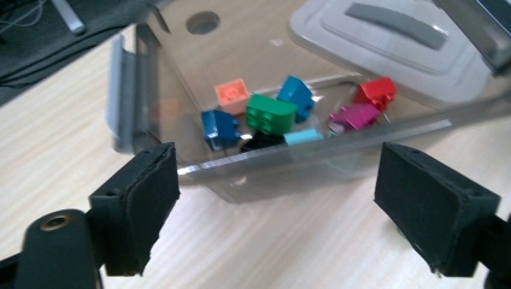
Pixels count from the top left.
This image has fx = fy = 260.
grip width for the green brick:
4.5cm
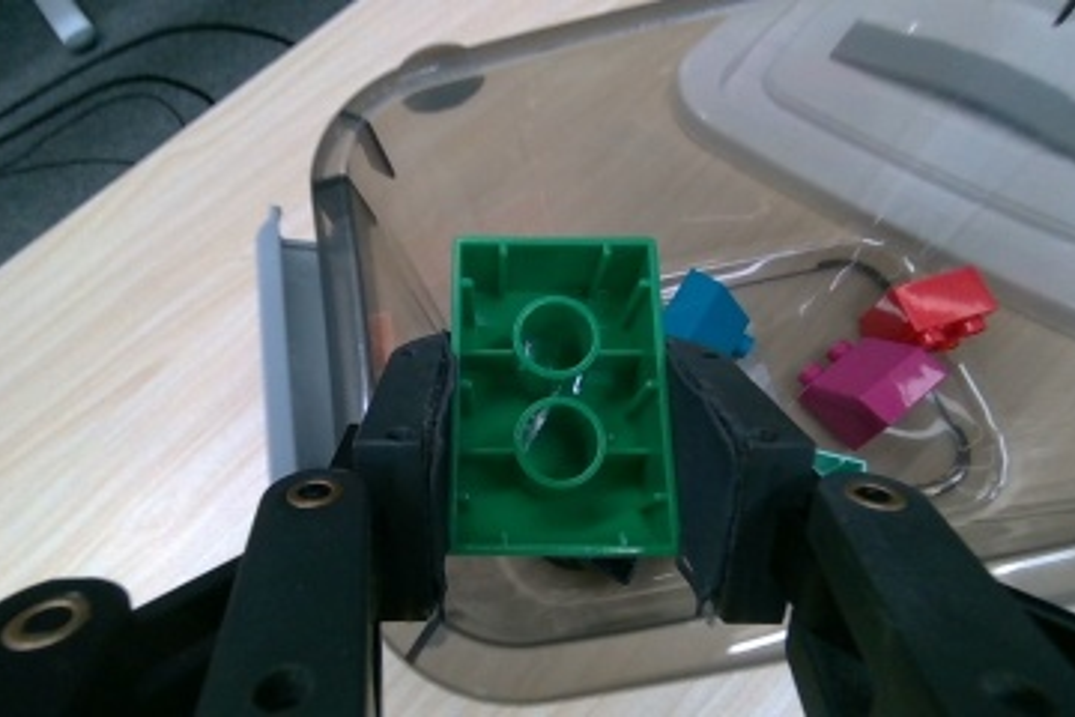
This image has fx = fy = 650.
grip width for the red block at (933, 312):
2.5cm
